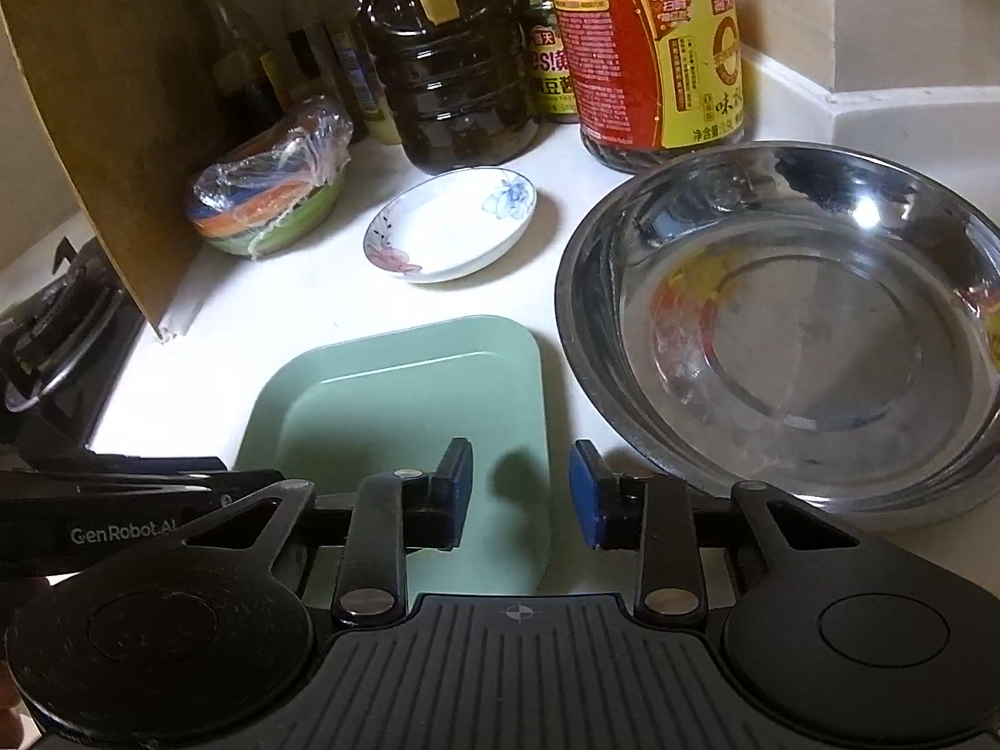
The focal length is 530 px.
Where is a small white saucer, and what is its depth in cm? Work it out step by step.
Pixel: (448, 227)
Opposite edges: (371, 262), (534, 188)
Size in pixels = √((534 − 371)² + (262 − 188)²) = 179 px
Physical size ≈ 10.1 cm
Distance from the camera = focal length × physical size / size in pixels = 530 × 10.1 / 179 = 29.9 cm
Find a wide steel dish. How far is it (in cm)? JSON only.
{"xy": [807, 318], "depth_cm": 19.8}
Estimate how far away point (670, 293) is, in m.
0.22
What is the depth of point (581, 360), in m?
0.17
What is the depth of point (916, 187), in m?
0.19
